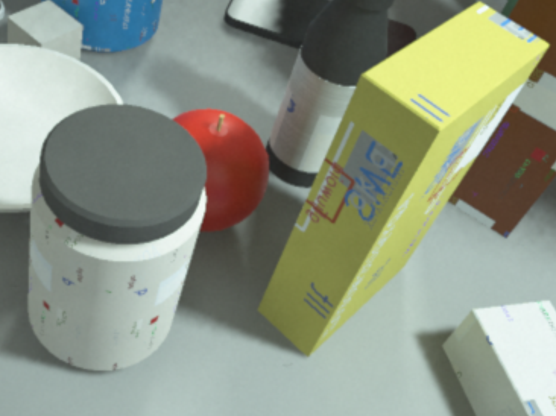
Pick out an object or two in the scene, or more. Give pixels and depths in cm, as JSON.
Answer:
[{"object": "bottle", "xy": [331, 69], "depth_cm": 40.4}, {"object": "box", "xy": [395, 167], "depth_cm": 29.4}]

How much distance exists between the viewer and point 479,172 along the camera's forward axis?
0.473 m

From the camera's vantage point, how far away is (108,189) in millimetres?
283

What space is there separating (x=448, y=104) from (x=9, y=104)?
284mm

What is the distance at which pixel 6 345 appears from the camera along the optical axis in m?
0.354

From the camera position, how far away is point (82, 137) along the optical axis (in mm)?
296

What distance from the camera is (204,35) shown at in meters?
0.550

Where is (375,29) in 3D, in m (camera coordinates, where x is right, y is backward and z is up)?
(0.052, -0.394, 0.094)

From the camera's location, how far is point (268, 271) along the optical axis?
0.425 m

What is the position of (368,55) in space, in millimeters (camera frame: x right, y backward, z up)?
(48, -400, 82)

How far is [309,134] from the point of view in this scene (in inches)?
17.32

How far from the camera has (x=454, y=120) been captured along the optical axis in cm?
28.1
